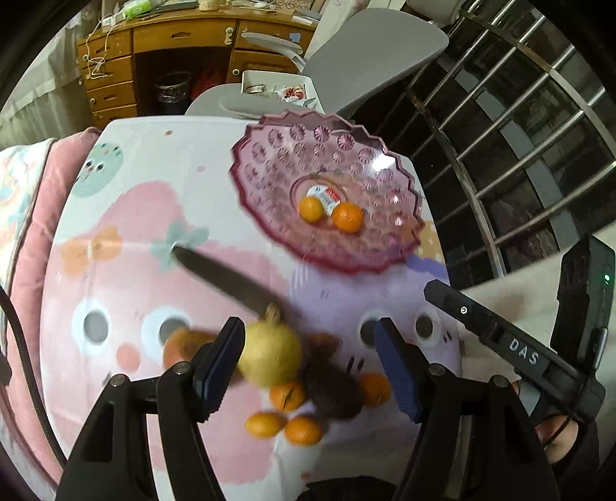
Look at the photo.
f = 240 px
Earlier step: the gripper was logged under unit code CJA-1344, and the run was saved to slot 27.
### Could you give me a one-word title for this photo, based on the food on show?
Fruit

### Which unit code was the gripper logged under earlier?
CJA-1344

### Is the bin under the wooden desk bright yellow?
No, it's black.

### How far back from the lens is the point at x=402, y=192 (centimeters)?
34.6 cm

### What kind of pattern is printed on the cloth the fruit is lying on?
It has cartoon-like fruit shapes with big round eyes in soft pastel colours.

